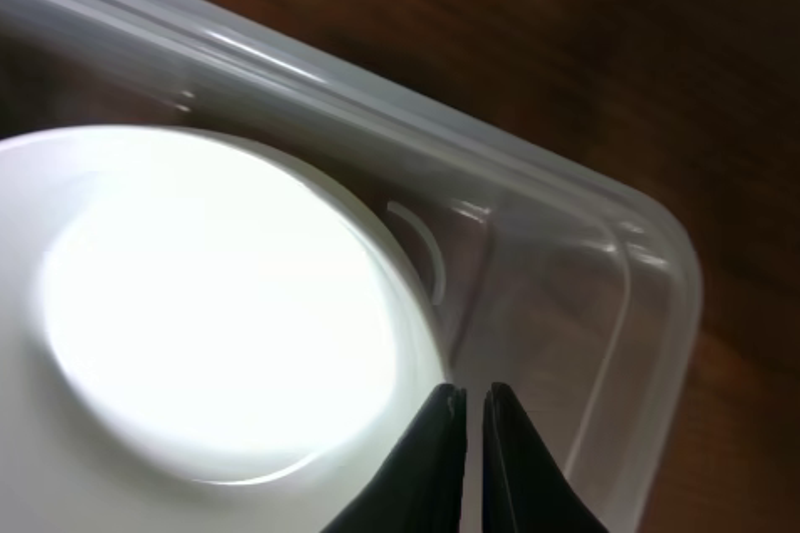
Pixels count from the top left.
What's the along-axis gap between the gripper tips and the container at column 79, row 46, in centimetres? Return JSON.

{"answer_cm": 9.2}

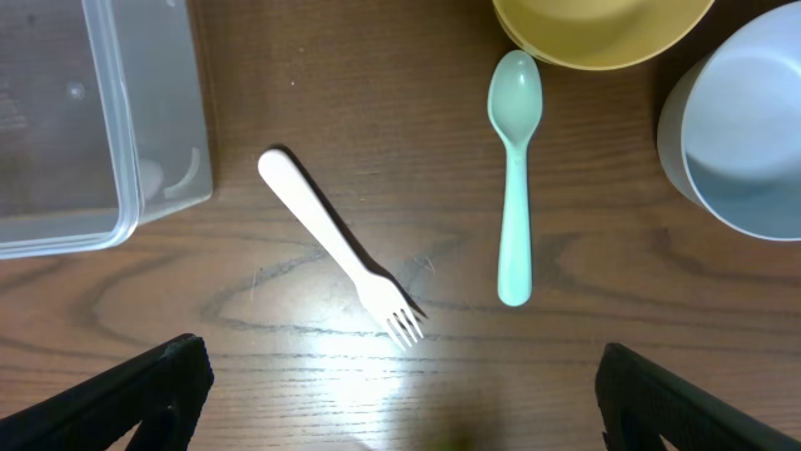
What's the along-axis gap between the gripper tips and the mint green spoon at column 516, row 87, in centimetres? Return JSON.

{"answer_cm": 18.6}

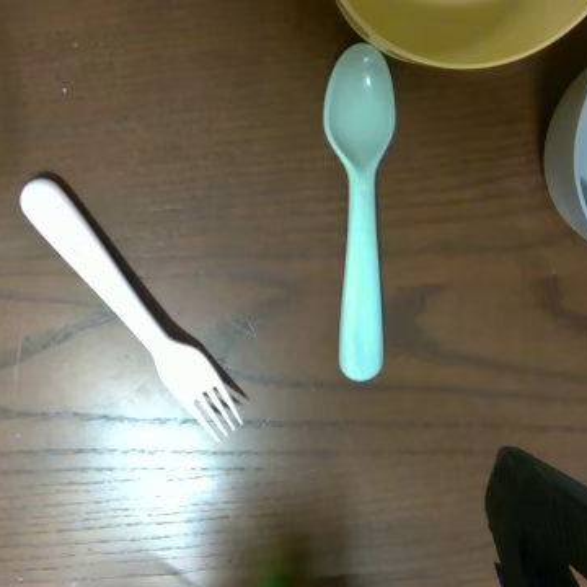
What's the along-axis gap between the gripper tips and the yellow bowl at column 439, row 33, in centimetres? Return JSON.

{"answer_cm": 19.1}

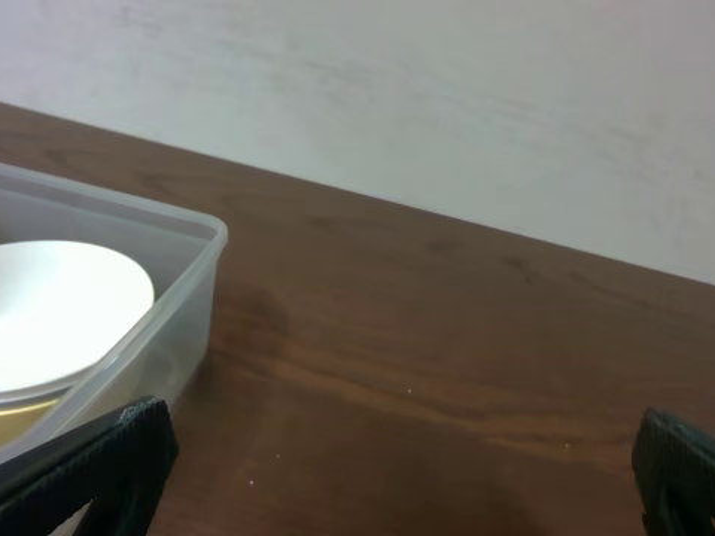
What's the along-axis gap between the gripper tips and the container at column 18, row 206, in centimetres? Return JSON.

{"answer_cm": 21.2}

